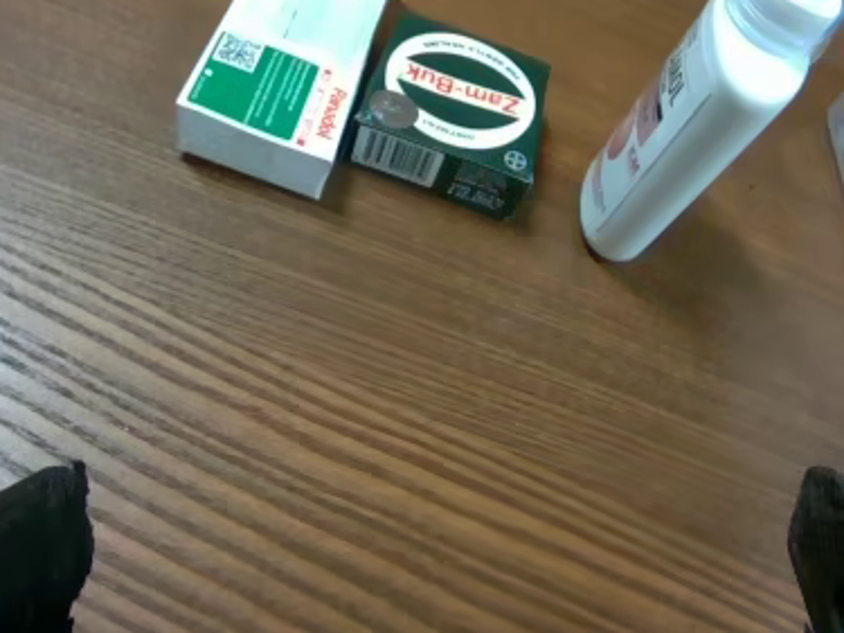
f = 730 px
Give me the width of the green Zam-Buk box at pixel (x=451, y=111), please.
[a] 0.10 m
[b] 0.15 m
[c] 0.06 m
c
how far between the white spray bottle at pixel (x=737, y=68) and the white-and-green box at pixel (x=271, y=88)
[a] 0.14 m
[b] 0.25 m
a
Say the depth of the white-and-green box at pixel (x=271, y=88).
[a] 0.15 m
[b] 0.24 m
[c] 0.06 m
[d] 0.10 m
b
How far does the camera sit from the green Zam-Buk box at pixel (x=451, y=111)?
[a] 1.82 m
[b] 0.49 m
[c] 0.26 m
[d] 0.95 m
c
